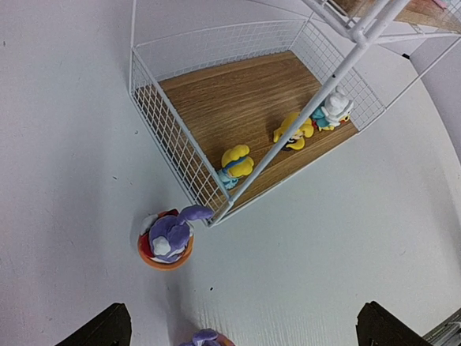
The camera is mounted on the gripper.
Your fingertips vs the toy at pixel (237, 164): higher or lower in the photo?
lower
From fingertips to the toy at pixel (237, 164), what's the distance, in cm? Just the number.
17.7
